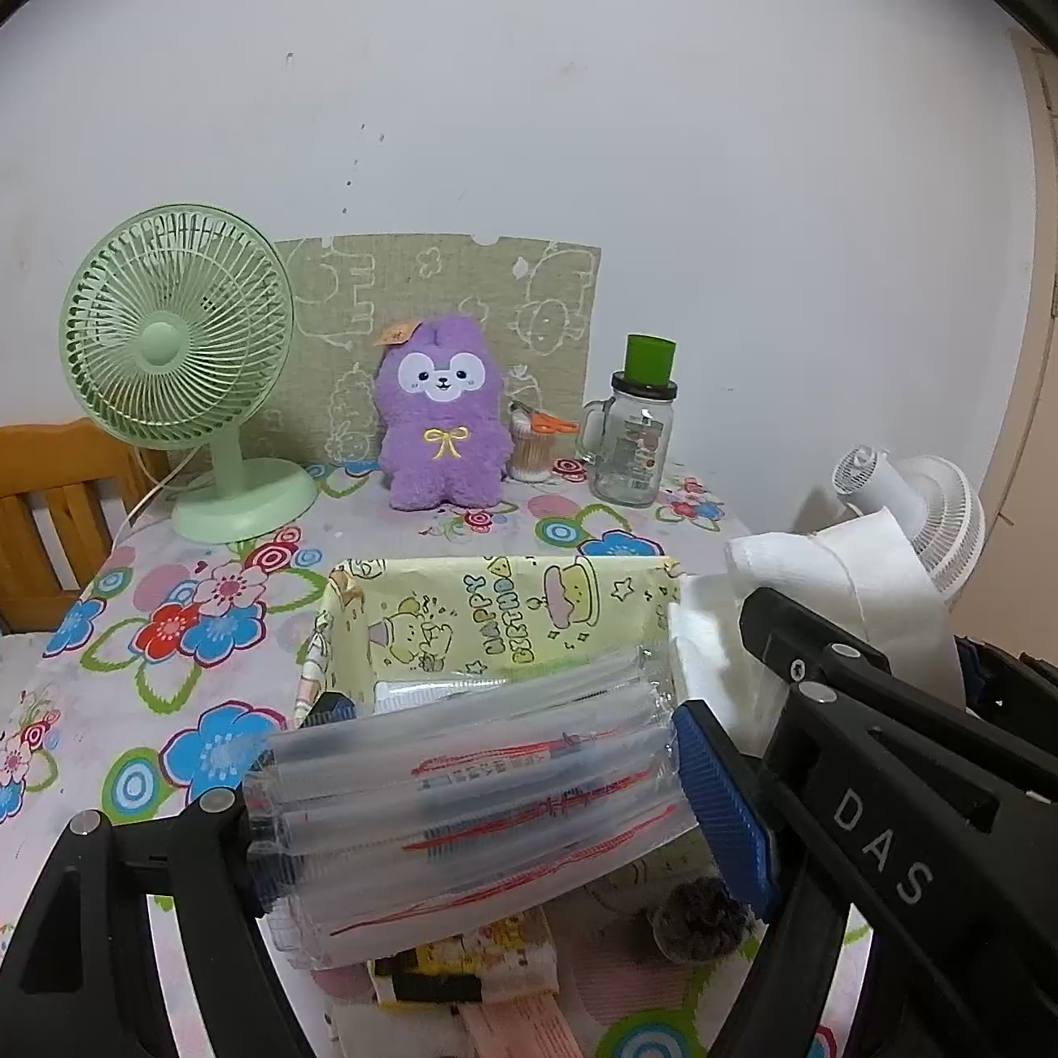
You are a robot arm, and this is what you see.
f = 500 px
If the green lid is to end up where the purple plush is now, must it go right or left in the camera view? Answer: left
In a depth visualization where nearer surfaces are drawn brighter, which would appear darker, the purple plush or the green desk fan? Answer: the purple plush
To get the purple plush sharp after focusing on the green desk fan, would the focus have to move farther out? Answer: yes
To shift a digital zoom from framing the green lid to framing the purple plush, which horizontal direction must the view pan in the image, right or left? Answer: left
